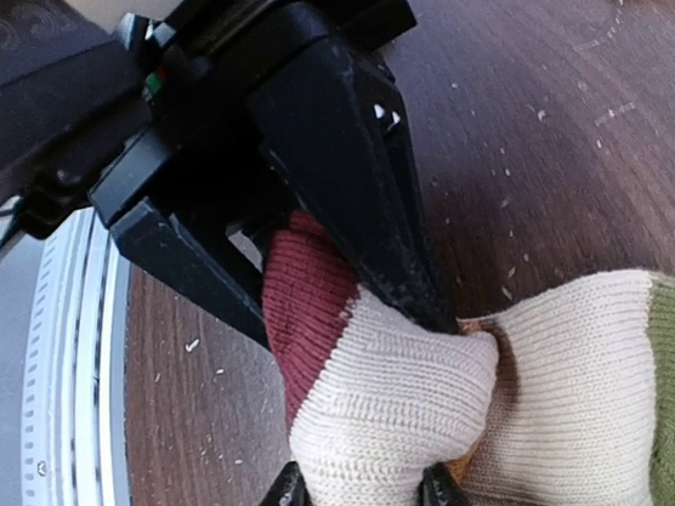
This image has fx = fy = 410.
From the lens, the surface at (409, 263) is about 83 mm away.
The distance between the camera and the surface at (168, 340) comes out to 176 mm.
From the viewpoint of this photo, the surface at (177, 384) is 163 mm away.
The surface at (379, 170) has a depth from the camera of 75 mm.
